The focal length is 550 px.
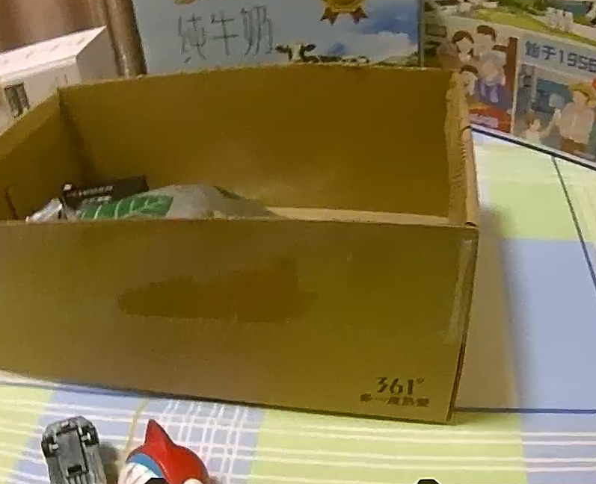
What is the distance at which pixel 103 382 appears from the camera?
327 millimetres

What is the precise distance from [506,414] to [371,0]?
39.0 cm

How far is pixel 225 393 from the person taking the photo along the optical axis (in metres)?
0.31

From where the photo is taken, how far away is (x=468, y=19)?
1.722 ft

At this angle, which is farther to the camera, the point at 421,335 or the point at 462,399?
the point at 462,399

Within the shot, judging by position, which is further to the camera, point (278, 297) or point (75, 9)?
point (75, 9)

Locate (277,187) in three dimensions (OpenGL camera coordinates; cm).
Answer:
(-1.7, 4.6, -46.7)

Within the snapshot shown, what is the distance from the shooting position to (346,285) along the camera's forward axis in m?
0.24

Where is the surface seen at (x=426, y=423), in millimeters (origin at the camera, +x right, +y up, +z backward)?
(71, -98, -290)

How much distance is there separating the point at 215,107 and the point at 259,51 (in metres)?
0.13

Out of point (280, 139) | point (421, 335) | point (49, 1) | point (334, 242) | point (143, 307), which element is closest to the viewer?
point (334, 242)

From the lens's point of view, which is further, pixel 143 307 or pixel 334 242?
pixel 143 307

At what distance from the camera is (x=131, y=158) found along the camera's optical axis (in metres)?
0.47

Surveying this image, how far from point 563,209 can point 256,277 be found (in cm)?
32.9

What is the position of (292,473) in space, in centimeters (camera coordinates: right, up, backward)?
(-0.3, -11.9, -27.1)

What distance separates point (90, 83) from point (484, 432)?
398 millimetres

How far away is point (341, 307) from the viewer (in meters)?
0.25

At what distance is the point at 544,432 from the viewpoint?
0.904ft

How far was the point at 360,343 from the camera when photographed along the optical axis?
0.855ft

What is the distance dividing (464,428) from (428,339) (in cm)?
7.2

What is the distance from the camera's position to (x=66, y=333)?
30.3 centimetres

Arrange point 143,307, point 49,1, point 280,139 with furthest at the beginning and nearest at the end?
point 49,1 → point 280,139 → point 143,307

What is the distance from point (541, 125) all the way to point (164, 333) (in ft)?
1.43
